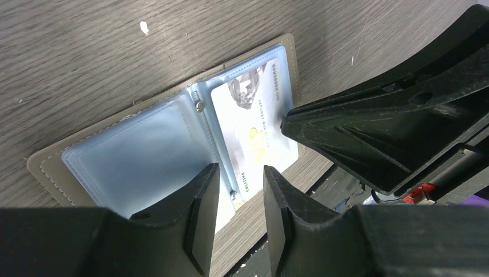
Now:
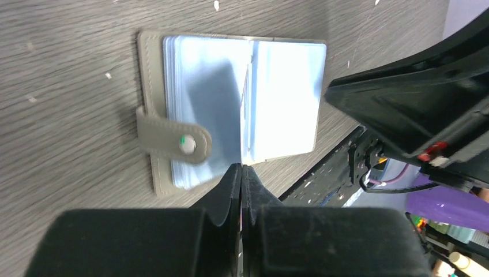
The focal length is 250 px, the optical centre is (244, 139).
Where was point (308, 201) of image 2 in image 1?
hidden
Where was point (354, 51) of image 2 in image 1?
[360, 43]
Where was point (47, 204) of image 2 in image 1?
out of view
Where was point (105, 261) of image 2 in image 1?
on the gripper
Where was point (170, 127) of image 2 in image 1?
hidden
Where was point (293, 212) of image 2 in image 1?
on the gripper
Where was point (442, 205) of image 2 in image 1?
hidden
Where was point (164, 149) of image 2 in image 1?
hidden
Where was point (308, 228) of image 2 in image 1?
on the gripper
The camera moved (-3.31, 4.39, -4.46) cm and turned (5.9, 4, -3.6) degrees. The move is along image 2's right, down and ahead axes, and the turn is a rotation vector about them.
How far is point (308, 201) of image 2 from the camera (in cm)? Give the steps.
Match in image 1: hidden, so can't triangulate
Estimated depth ≈ 31.2 cm
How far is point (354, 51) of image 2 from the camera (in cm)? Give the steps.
Match in image 1: (360, 43)
Lens distortion: small
With the camera's turn undone = (360, 43) rotated by (-5.9, -4, 3.6) degrees = (341, 80)
Disparity in y = 80 - 51 = 29 px
Pixels from centre = 80 - 139 = -59 px
Depth = (focal length × move down - pixels from centre × move ahead) / disparity = (250 × 4.39 - (-59) × (-4.46)) / 29 = (1097.5 - 263.14) / 29 = 834.36 / 29 = 28.8 cm
